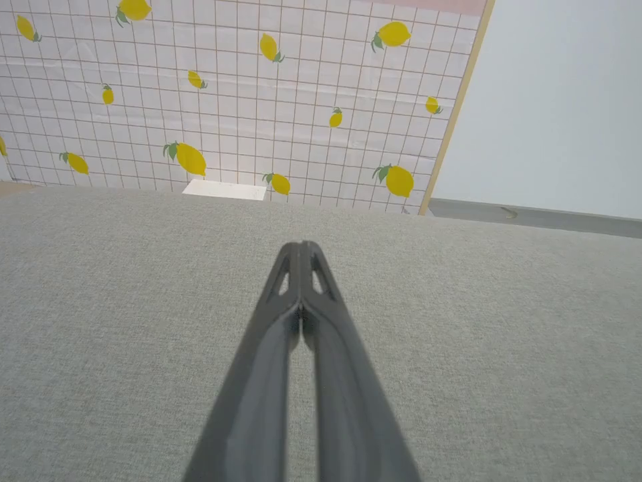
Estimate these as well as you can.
shallower of the surface at (509, 197) and the surface at (453, 449): the surface at (453, 449)
estimated depth of the surface at (431, 379): 9.2 inches
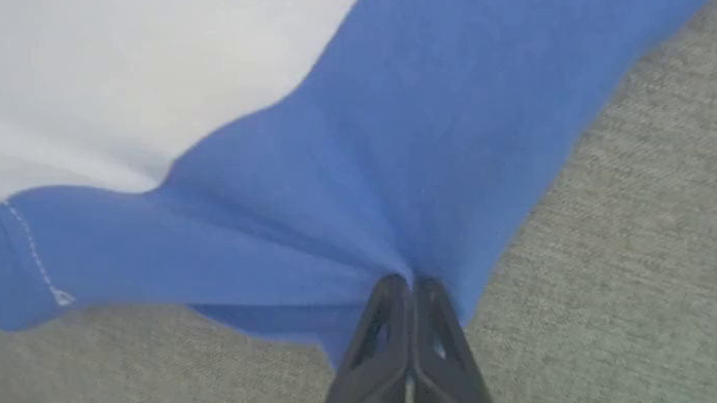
shallower of the surface at (583, 246) and the surface at (22, 137): the surface at (583, 246)
estimated depth of the surface at (675, 228): 4.4 inches
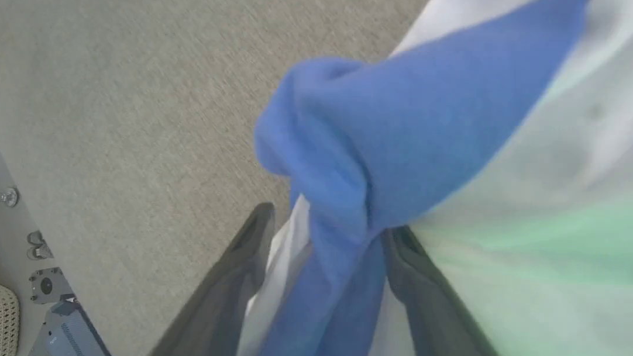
shallower of the surface at (270, 27) and the surface at (51, 334): the surface at (270, 27)
estimated depth of the surface at (299, 0): 4.4 inches
